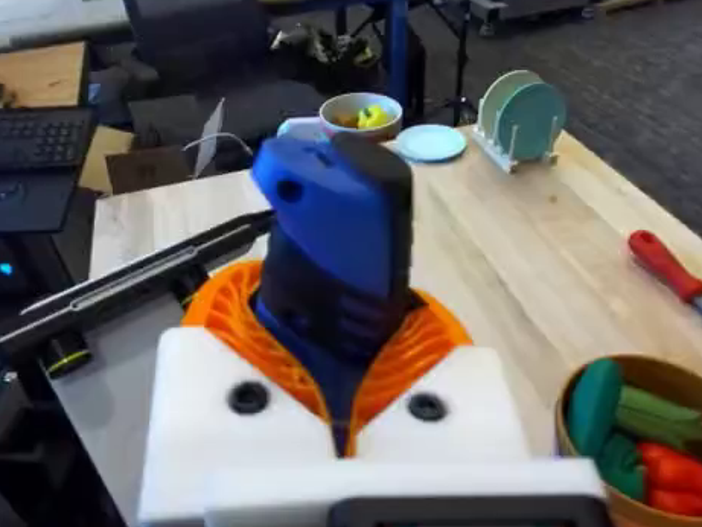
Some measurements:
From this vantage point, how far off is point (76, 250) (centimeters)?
143.5 centimeters

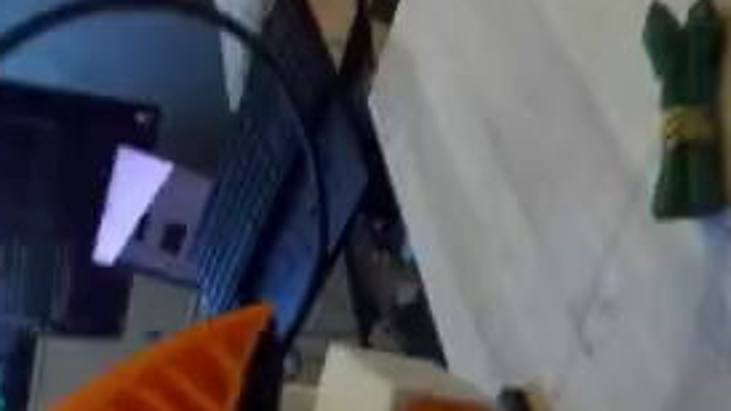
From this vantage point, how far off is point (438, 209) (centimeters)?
71.8 centimeters

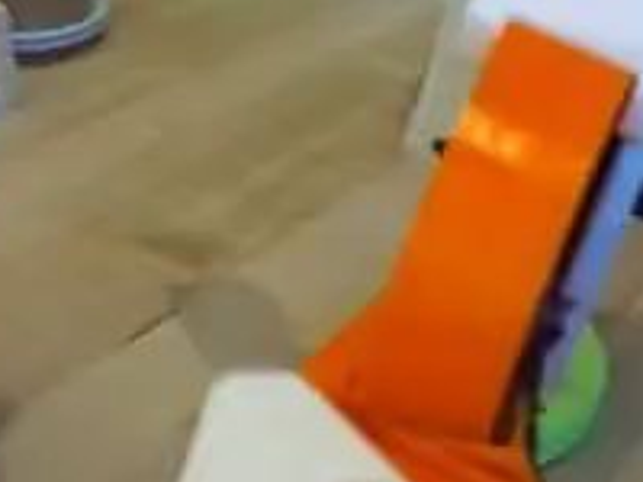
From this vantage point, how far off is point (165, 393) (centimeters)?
42.1 centimeters

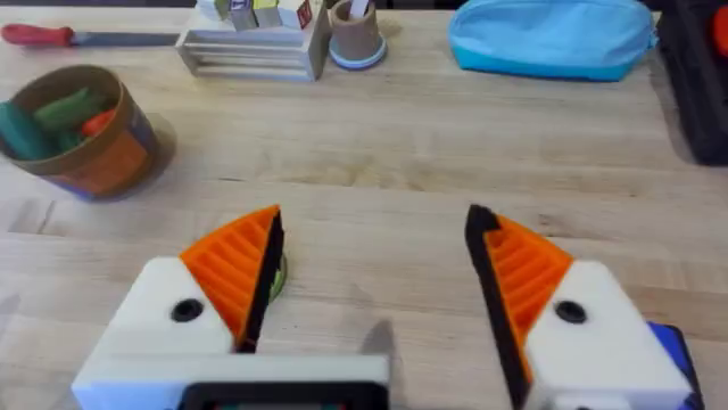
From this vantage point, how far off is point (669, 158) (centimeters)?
46.8 centimeters

